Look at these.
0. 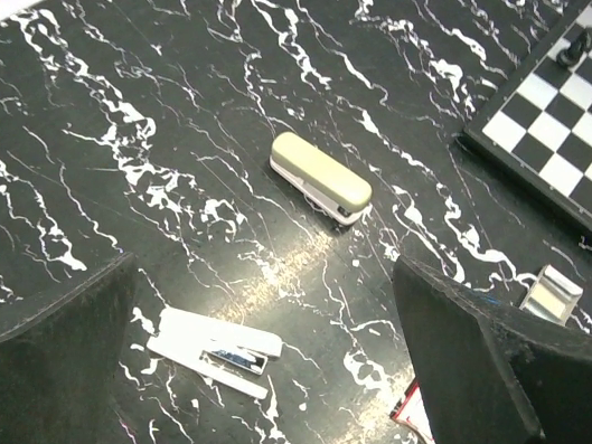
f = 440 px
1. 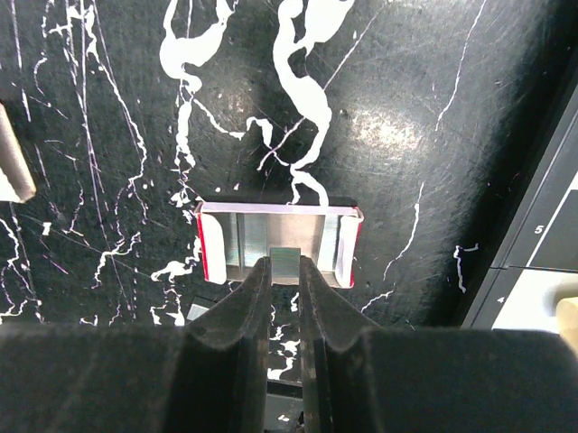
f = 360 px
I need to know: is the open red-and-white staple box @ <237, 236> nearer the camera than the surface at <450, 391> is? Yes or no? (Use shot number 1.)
No
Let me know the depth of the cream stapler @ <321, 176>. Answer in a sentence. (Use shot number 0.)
The cream stapler @ <321, 176> has a depth from the camera of 39.5 cm.
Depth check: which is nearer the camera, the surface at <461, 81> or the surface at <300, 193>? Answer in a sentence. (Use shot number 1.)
Comparing how far the surface at <461, 81> and the surface at <300, 193> are from the camera, the nearer is the surface at <461, 81>.
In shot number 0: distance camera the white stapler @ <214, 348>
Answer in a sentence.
Relative to the camera, the white stapler @ <214, 348> sits at a depth of 35.6 cm.
